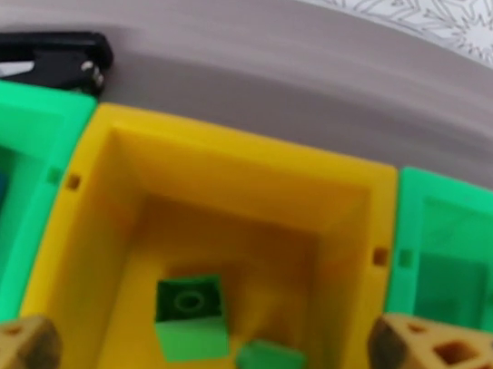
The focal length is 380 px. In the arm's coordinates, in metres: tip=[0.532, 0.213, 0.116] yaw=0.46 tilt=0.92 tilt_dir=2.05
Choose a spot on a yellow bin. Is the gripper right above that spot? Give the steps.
Yellow bin: at (241, 144)
Spot straight below the gripper: (228, 334)
Gap right in the picture: about 0.006 m
Gap up in the picture: about 0.068 m
Picture right, in the arm's axes = (cos(yaw), sin(yaw)) = (cos(0.46), sin(0.46)) = (0.896, 0.444)
Picture up, in the arm's axes = (-sin(yaw), cos(yaw)) = (-0.444, 0.896)
Move = gap right * picture right + gap up * picture up = 0.006 * (0.896, 0.444) + 0.068 * (-0.444, 0.896) = (-0.025, 0.064) m
Target = tip + move = (0.532, 0.213) + (-0.025, 0.064) = (0.507, 0.277) m
Length of the move = sqrt((-0.025)^2 + 0.064^2) = 0.069 m
Lined up (within 0.02 m)? 0.069 >= 0.02, so no
